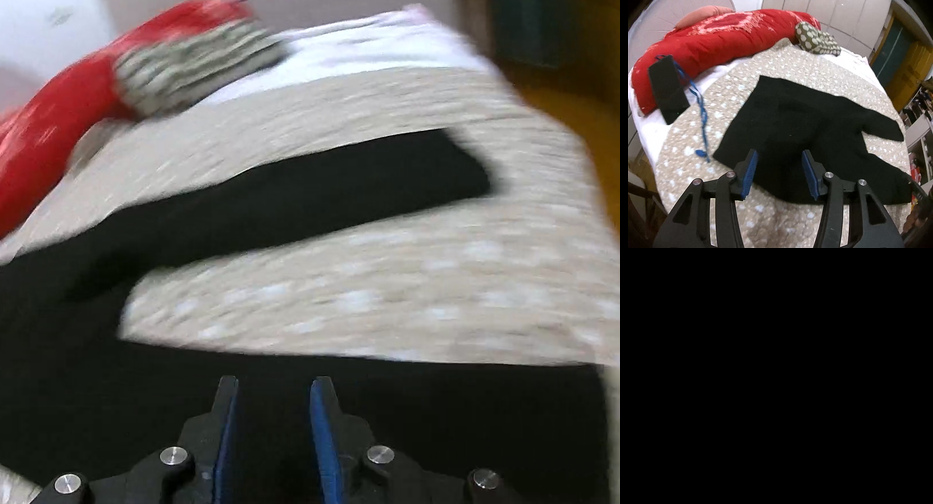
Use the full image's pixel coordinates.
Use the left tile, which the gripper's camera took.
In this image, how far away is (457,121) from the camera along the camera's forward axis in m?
0.35

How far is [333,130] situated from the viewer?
0.40 m

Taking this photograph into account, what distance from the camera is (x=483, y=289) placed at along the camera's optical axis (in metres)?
0.19

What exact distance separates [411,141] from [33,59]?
2.04 metres

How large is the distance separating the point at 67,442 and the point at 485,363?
0.25m

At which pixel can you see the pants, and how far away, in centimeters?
[256, 213], 28.6 centimeters

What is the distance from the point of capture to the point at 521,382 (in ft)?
0.47

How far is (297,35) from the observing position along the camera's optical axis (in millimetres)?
989

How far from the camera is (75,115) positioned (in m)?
0.59

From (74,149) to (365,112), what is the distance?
56.3 cm

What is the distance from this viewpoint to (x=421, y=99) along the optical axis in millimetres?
405

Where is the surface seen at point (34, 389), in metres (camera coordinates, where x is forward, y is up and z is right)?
(0.194, -0.100, -0.210)

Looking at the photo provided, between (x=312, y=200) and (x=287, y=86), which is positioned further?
(x=287, y=86)

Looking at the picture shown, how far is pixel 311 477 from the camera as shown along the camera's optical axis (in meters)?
0.13

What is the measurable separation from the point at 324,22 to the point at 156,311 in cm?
203.8

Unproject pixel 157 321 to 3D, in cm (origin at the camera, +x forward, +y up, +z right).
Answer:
(23.4, -4.8, -11.0)

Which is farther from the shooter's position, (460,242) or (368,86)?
(368,86)

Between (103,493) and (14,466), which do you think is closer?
(103,493)
